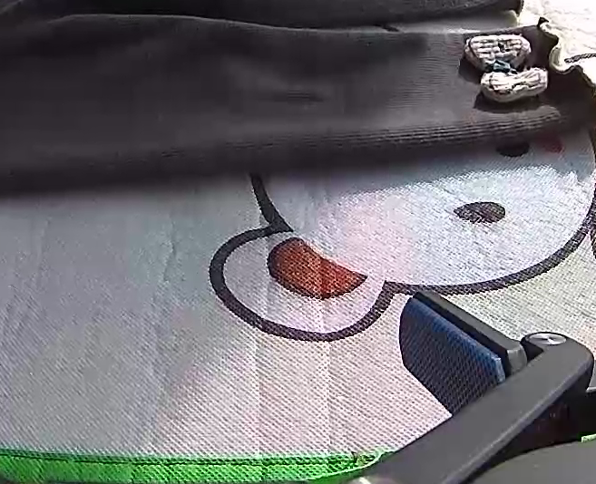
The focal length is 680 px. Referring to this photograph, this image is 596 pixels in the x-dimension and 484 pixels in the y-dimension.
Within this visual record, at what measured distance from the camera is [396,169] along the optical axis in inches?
12.08

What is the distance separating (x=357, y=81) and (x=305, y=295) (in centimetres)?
13.0

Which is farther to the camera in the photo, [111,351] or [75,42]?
[75,42]

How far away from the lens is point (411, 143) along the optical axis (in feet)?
1.008

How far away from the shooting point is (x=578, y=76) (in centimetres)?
31.7

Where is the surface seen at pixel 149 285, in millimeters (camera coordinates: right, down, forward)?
(-59, 18, 267)

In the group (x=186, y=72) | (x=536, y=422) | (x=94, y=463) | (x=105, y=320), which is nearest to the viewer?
(x=536, y=422)

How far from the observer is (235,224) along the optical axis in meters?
0.288

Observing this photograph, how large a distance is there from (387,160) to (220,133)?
0.256 ft

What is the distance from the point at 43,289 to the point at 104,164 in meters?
0.068

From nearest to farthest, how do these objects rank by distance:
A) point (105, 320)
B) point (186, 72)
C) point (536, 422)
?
point (536, 422) < point (105, 320) < point (186, 72)

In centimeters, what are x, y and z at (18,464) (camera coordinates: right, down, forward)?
(-9.3, 8.1, 21.4)

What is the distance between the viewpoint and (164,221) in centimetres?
29.0

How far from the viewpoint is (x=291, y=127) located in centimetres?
31.1

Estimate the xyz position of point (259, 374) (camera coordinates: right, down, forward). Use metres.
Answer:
(-0.013, 0.048, 0.240)

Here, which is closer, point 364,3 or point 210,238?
point 210,238

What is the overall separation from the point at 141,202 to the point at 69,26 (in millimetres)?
130

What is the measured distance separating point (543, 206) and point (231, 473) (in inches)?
6.89

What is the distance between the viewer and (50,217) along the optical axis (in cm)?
29.1

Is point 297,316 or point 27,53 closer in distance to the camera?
point 297,316

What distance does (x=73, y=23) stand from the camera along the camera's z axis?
0.351 m

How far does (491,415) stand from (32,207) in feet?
0.858

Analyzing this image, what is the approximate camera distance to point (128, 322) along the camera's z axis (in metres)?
0.255
